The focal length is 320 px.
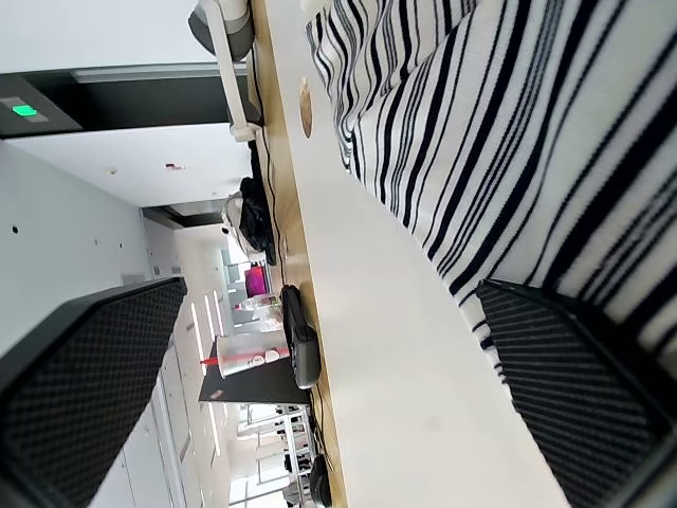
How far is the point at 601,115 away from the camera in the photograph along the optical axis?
0.063m

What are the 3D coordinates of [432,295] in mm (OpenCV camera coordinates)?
(39, 10, 134)

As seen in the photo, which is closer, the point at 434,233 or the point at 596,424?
the point at 596,424

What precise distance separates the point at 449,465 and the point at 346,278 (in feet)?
0.466

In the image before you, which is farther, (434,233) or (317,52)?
(317,52)

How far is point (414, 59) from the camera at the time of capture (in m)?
0.116

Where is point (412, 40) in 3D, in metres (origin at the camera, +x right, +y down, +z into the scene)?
(0.026, -0.083, 0.116)

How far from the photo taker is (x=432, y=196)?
11.9cm

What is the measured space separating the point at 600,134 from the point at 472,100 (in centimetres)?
3.9

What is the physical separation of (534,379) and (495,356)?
0.040 metres

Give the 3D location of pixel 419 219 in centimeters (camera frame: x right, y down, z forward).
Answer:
(3.3, -2.1, 13.1)

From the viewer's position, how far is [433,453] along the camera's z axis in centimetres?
16.0

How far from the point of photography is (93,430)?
0.058 m

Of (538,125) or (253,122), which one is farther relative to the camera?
(253,122)

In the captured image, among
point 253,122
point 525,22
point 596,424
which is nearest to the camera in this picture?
point 596,424

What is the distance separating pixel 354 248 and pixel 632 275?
0.539 feet

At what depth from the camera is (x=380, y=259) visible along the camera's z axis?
0.593ft

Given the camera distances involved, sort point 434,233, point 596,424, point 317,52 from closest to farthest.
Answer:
1. point 596,424
2. point 434,233
3. point 317,52

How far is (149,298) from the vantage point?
7.4 centimetres

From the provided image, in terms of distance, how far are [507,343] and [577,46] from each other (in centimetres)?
6.3

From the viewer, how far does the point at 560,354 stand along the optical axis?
2.25 inches

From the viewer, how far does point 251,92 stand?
64.3cm

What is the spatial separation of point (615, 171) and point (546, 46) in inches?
1.28
